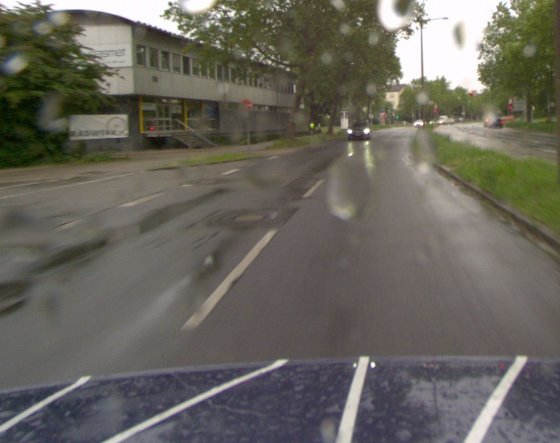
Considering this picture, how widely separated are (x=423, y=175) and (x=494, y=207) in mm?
5899

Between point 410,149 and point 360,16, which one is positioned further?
point 360,16

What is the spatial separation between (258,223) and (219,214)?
1.29 m

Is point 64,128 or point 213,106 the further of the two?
point 213,106

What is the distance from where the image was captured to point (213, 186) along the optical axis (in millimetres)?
13190

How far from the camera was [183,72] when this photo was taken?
124 feet

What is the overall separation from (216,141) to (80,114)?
15.1 metres

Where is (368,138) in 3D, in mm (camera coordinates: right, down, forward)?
(7407, -6658, 37039)

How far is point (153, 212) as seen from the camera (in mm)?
9905

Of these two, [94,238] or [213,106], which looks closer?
[94,238]

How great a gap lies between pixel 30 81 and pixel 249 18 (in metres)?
10.7

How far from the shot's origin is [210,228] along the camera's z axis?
8034 millimetres

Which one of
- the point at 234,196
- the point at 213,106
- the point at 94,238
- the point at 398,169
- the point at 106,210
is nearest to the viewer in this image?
the point at 94,238

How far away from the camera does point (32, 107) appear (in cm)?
2326

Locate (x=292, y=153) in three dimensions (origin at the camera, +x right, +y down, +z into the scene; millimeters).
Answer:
(838, -3637, 25084)

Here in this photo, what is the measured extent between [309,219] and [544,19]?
37831mm

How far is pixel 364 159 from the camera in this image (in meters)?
19.4

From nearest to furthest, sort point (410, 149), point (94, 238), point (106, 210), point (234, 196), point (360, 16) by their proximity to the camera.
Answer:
point (94, 238) → point (106, 210) → point (234, 196) → point (410, 149) → point (360, 16)

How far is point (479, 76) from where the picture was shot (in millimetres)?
61958

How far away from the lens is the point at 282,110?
6140 cm

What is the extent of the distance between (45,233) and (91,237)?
37.3 inches

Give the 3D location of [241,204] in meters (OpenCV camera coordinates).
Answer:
(-0.70, -0.39, 10.09)

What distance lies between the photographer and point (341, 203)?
373 inches
